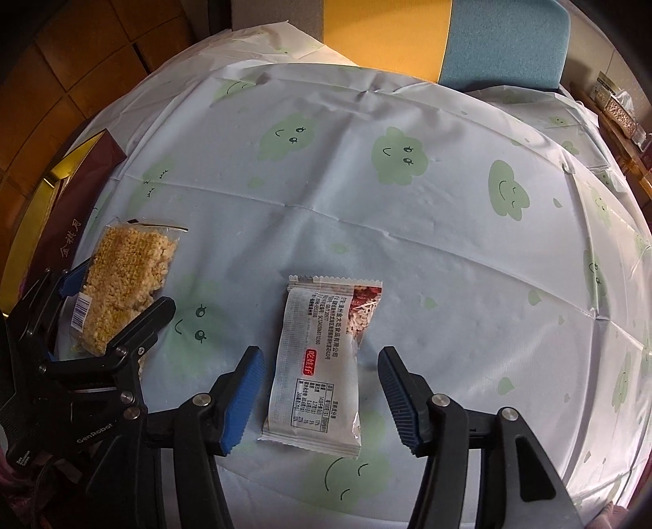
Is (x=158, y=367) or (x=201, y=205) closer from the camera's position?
(x=158, y=367)

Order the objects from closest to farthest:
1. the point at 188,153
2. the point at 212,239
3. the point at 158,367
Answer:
the point at 158,367
the point at 212,239
the point at 188,153

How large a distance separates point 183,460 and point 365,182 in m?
0.179

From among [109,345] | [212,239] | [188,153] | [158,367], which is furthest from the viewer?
[188,153]

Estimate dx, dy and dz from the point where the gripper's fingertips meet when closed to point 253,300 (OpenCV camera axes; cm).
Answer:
(-4.0, -2.7, 1.1)

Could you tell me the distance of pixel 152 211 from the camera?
169mm

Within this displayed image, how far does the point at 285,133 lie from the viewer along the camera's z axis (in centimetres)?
18.6

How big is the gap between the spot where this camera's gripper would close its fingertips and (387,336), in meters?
0.036

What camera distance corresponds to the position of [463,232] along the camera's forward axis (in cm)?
14.7

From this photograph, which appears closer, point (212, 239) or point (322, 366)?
point (322, 366)

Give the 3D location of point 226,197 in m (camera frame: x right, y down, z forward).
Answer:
(-0.069, -0.064, 0.167)

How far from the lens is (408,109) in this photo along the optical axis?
18.8cm

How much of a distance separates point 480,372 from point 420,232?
95mm

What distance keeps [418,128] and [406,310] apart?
16.5 centimetres

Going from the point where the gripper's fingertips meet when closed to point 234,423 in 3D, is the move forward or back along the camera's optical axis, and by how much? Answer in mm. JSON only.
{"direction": "back", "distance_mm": 59}

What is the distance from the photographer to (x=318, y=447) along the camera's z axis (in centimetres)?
10.9

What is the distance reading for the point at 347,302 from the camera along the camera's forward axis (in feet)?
0.411

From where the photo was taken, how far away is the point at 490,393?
0.112m

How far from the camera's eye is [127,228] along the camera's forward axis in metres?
0.141

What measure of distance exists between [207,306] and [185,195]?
9.8cm

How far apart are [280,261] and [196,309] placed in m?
0.061

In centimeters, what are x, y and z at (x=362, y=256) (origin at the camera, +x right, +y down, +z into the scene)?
(2.5, -1.6, 14.5)

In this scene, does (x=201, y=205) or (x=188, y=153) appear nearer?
(x=201, y=205)

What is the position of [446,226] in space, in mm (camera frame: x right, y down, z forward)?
(84, -39, 149)

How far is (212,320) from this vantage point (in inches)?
5.43

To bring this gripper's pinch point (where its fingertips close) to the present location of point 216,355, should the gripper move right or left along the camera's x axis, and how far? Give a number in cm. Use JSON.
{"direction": "left", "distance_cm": 6.0}

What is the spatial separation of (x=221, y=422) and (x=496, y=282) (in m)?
0.167
